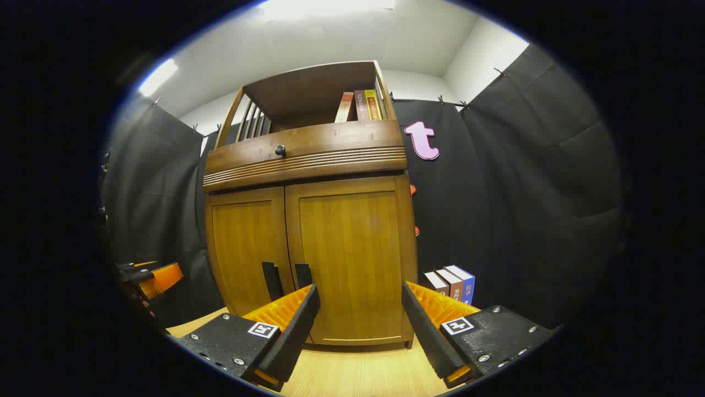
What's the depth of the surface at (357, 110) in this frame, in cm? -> Around 56.1 cm.
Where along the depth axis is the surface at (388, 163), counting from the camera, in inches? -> The depth is 14.6 in.
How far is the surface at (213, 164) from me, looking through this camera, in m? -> The depth is 0.382 m.
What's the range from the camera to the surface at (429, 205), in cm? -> Looks like 87.2 cm.
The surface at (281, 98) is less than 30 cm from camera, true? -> No
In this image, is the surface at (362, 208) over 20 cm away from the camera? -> Yes
